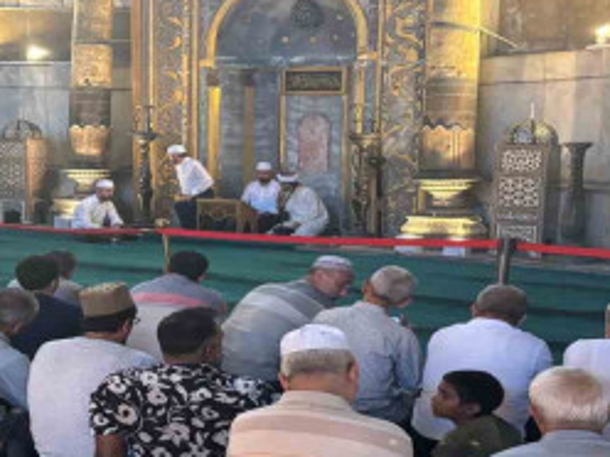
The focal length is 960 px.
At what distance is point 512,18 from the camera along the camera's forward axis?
1090 centimetres

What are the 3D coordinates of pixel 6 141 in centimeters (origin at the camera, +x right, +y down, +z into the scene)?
(-364, -106, 1143)

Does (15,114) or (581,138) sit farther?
(15,114)

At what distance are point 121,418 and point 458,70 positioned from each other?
8.49 metres

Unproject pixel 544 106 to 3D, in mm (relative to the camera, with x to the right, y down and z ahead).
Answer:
(2435, -1247, 10184)

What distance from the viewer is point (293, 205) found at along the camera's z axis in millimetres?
10402

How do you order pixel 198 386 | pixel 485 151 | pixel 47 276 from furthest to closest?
pixel 485 151 → pixel 47 276 → pixel 198 386

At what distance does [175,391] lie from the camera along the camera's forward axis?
264 cm

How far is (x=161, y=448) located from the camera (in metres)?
2.72

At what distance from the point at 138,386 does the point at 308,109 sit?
30.3 ft

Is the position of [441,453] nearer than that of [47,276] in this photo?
Yes

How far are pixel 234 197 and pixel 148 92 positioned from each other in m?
1.77

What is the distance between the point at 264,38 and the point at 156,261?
14.4 feet

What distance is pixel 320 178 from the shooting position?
38.6ft

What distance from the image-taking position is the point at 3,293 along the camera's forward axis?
3.36 meters

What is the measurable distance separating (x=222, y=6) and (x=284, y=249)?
3558 mm

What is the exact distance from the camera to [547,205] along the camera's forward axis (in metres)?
9.24

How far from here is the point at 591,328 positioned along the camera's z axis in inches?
241

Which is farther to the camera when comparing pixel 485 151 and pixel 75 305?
pixel 485 151

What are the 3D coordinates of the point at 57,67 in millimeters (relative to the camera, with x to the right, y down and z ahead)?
(-3293, -2145, 12569)

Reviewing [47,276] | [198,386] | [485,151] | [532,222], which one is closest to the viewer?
[198,386]

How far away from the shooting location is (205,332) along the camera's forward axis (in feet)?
9.11

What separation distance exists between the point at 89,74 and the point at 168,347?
9658 millimetres
